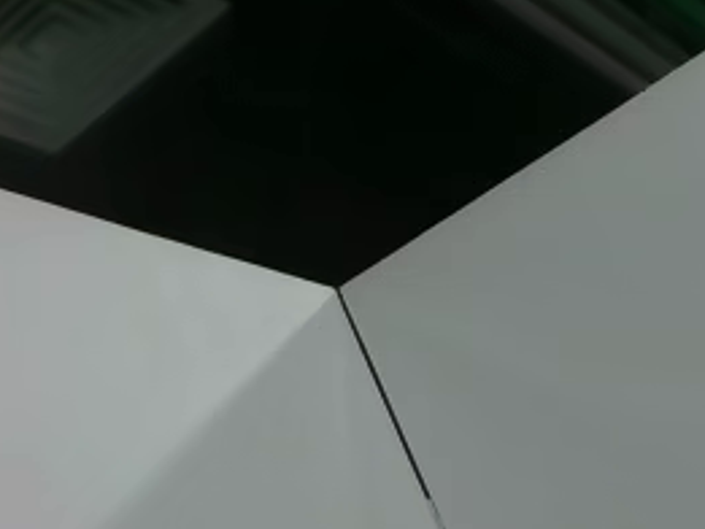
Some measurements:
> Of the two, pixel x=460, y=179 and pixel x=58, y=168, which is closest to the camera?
Pixel x=58, y=168
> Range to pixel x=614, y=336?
~0.94 m
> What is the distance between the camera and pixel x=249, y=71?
~3.45 m
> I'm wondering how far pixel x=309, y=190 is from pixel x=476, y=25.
~0.51 m
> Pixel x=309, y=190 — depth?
~3.67 m
